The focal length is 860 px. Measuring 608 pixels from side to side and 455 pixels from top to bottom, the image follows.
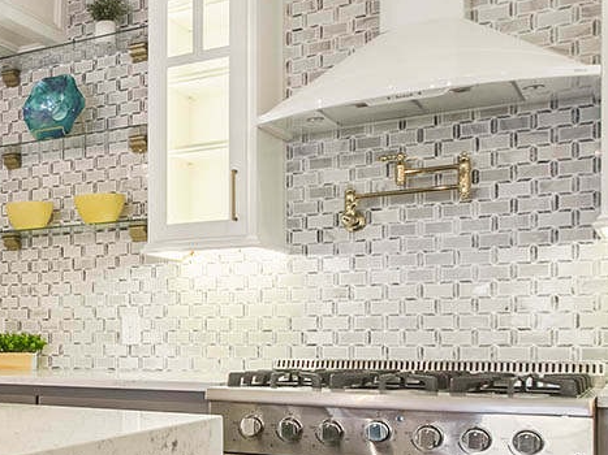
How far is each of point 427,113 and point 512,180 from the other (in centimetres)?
37

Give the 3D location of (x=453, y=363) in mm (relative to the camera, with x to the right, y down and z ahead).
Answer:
(502, 460, 2985)

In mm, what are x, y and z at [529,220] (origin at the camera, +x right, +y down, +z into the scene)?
(738, -24, 2936)

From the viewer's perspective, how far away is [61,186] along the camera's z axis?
3.77 metres

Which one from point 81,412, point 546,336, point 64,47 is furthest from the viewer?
point 64,47

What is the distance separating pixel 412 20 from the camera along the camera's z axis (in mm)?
2877

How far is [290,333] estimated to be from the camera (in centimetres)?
325

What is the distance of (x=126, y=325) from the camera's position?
3.56 m

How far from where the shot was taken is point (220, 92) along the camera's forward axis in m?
3.19

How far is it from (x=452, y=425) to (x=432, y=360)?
61 cm

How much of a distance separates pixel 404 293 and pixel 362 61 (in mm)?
830

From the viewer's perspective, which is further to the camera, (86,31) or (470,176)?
(86,31)

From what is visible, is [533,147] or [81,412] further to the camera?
[533,147]

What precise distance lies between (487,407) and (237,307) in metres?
1.24

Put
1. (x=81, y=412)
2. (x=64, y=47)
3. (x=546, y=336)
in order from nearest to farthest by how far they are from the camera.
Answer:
(x=81, y=412) < (x=546, y=336) < (x=64, y=47)

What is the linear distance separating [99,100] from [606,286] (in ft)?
7.10

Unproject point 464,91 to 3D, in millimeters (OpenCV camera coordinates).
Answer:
(491, -420, 2726)

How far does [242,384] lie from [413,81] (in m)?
1.10

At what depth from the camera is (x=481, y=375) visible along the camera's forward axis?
2.66 meters

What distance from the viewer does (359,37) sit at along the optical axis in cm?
320

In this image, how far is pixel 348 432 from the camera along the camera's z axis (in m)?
2.52

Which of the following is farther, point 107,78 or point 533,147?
point 107,78

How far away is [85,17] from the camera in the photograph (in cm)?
377
